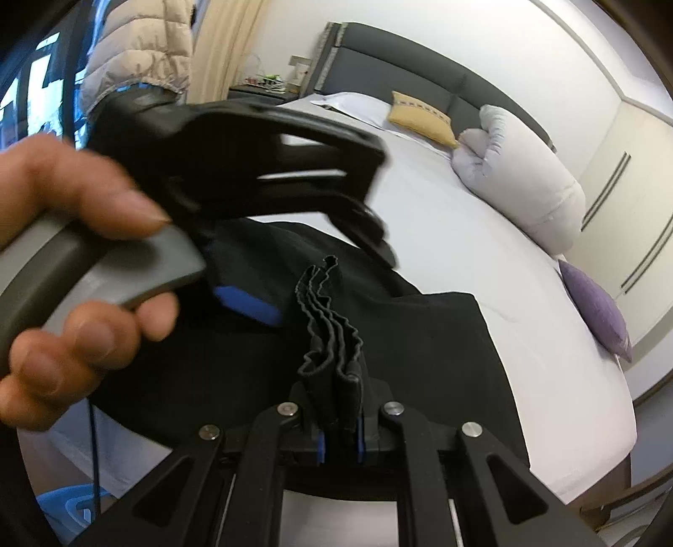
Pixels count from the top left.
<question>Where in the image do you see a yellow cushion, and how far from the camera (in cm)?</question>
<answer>(421, 118), 111 cm</answer>
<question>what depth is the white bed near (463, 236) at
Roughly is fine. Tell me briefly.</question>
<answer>Depth: 58 cm.</answer>
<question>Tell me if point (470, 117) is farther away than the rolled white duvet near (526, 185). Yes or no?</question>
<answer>yes</answer>
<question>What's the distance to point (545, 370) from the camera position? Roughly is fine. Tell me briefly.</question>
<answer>36 cm from the camera.</answer>
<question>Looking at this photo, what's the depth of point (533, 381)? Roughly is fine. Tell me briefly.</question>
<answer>33 cm.</answer>
